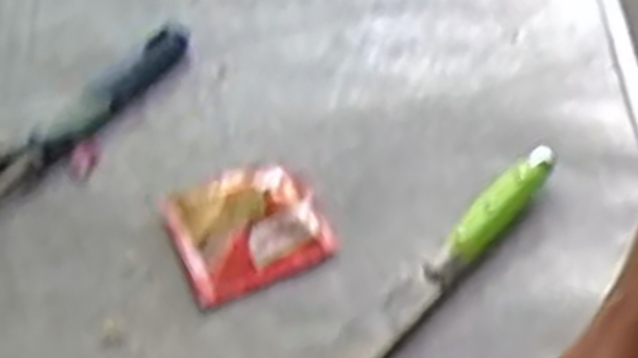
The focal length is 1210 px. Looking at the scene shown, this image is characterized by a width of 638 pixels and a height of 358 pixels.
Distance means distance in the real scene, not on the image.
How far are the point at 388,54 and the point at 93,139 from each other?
0.19 m

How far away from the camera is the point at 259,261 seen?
2.198 ft

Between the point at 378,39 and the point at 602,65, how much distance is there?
0.469ft

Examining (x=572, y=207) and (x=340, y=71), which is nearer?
(x=572, y=207)

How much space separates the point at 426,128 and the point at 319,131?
65mm

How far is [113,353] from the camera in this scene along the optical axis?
0.65 m

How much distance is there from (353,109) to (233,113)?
0.07 m

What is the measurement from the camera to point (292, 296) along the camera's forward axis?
664 millimetres

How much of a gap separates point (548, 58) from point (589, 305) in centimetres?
18.5

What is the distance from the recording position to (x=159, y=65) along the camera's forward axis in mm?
767

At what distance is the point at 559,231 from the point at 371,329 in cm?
12.1

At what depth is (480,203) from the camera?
66.5 cm

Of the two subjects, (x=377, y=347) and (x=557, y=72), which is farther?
(x=557, y=72)

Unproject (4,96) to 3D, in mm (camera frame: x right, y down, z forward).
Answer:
(-193, -51, 762)

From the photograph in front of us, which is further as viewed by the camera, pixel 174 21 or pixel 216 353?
pixel 174 21

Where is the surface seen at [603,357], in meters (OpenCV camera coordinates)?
(0.087, 0.054, 0.366)

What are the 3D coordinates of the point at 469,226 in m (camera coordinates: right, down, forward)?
(0.082, 0.026, 0.656)

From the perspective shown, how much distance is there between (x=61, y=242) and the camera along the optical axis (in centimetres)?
68.7

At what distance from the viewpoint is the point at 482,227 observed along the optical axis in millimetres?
658

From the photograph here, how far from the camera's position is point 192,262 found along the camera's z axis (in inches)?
26.69

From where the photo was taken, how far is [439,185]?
696 mm
